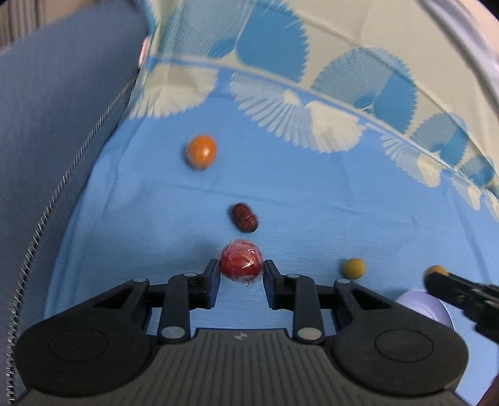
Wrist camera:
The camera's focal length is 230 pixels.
[request] If a robot told to pick up whichever of the brown date or the yellow-green ball fruit @ x=354, y=268 is on the left grabbed the wrong one, which did it grab?
[reply] the yellow-green ball fruit
[request] Going to the brown date after the yellow-green ball fruit @ x=354, y=268, would the gripper head right or left?
[reply] left
[request] Rebuilding this photo as paper cutout layers, should the red fruit @ x=241, y=262 be placed in front of the yellow-green ball fruit @ x=354, y=268?
[reply] yes
[request] Of the small orange fruit @ x=201, y=148 and the red fruit @ x=241, y=262, is the small orange fruit @ x=201, y=148 the one that isn't nearer the camera?
[reply] yes
